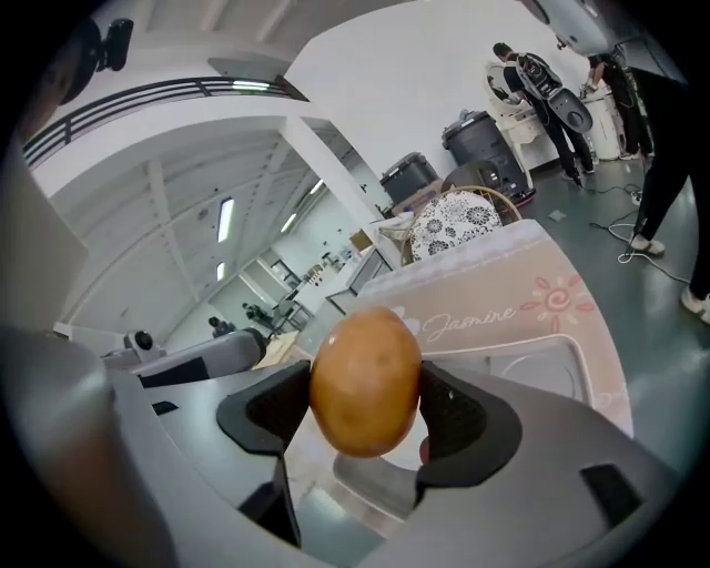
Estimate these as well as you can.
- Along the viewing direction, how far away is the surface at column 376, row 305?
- Around 20.4 inches
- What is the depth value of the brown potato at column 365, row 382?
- Around 2.5 inches
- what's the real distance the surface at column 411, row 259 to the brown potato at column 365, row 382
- Around 31.7 inches
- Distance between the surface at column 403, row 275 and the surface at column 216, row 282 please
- Around 219.6 inches
